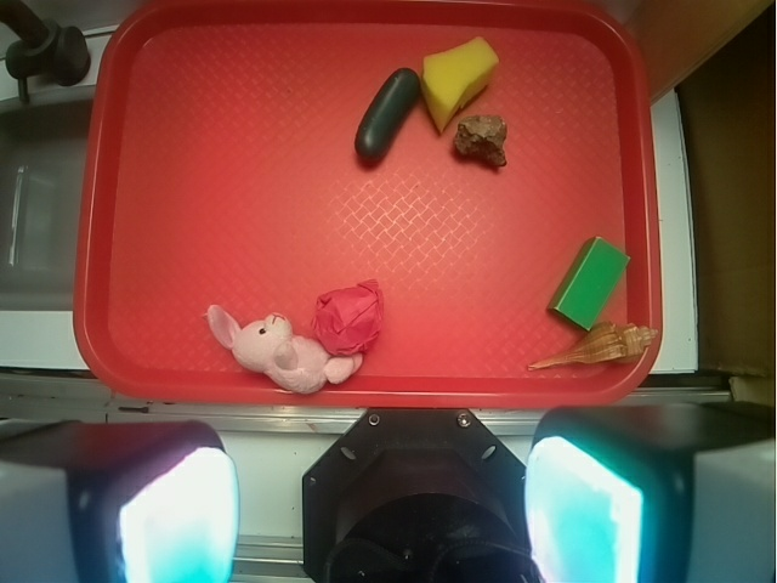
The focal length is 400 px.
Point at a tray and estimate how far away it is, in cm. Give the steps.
Location: (220, 182)
Endpoints: (83, 204), (654, 204)
Span in pixels = 654 - 83 = 571 px
Physical span ~ 41.0 cm
Distance = focal length * physical span / span in pixels = 400 * 41.0 / 571 = 28.7 cm
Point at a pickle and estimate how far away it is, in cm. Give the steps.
Location: (385, 114)
Endpoints: (359, 159), (413, 71)
Span in pixels = sqrt((413 - 359)**2 + (159 - 71)**2) = 103 px
Physical span ~ 7.4 cm
Distance = focal length * physical span / span in pixels = 400 * 7.4 / 103 = 28.7 cm
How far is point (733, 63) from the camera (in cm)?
23.6
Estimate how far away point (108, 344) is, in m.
0.277
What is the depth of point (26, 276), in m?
0.287
